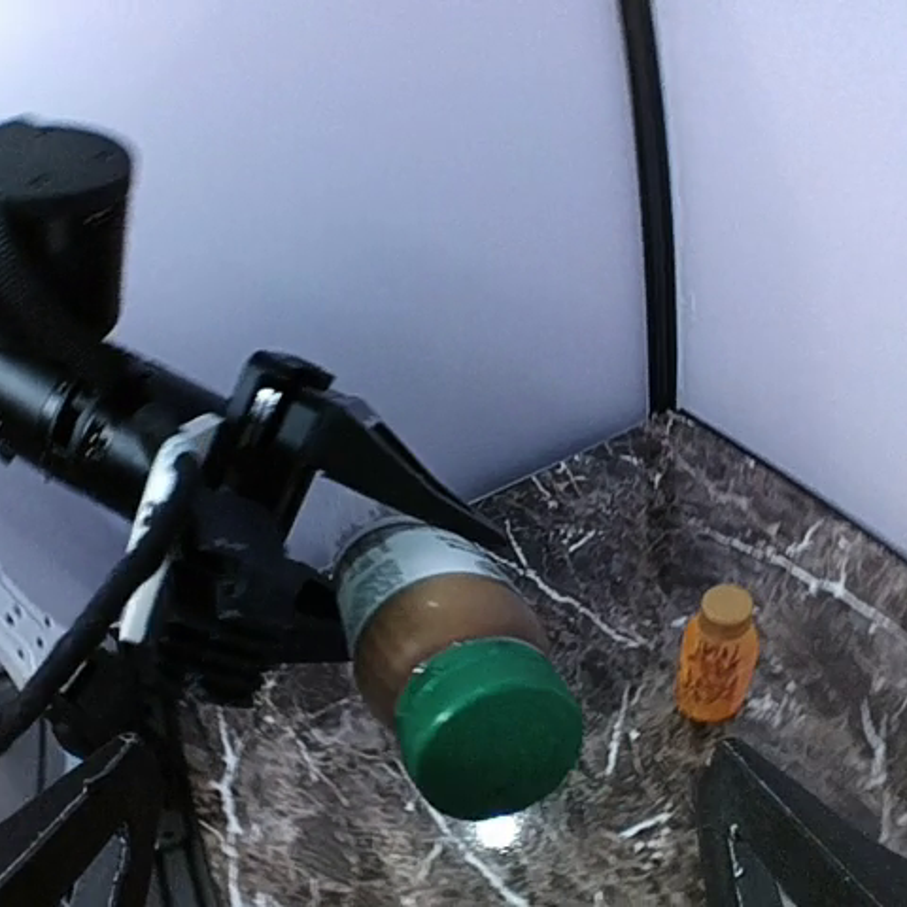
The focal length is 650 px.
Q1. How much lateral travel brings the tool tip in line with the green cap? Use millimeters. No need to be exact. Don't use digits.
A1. Right: twelve millimetres

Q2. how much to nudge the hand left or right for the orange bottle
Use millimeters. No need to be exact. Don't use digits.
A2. Right: two hundred nine millimetres

